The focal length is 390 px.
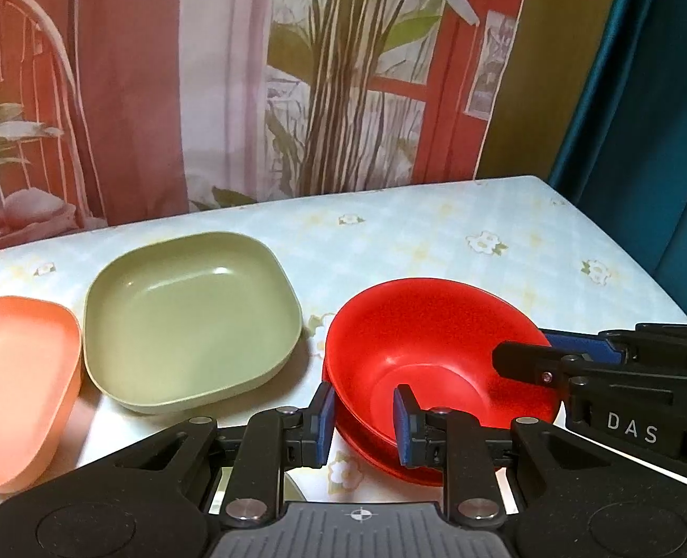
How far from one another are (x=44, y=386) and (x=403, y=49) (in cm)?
46.6

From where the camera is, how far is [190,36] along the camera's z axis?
1.049 feet

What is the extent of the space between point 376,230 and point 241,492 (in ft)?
1.106

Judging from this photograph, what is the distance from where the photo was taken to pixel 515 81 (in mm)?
461

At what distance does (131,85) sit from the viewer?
33.2 cm

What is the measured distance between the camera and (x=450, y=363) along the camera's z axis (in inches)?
8.49

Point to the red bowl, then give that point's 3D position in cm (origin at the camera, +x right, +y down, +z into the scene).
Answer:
[439, 359], at (5.4, 4.6, 21.7)

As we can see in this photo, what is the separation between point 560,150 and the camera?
2.085ft

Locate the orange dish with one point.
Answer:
[6, 386]

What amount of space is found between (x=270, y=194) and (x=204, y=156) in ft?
0.326

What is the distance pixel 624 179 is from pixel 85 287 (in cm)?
65.7

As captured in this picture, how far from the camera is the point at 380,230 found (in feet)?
1.268

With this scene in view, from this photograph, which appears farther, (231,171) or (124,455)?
(231,171)

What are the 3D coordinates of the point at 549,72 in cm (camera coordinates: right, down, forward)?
(31.1, -32.4, 48.8)

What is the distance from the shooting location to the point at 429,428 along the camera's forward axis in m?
0.104

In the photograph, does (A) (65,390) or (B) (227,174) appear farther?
(B) (227,174)

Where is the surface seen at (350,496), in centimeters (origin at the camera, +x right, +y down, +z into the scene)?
(0.3, 12.0, 19.6)

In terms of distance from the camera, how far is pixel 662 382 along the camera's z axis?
10.2 centimetres

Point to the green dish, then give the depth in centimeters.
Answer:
(188,322), 26.9 centimeters

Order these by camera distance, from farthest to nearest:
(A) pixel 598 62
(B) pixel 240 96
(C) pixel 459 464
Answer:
(A) pixel 598 62 > (B) pixel 240 96 > (C) pixel 459 464

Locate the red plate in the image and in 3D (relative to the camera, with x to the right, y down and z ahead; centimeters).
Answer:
(370, 444), at (1.0, 6.4, 14.3)
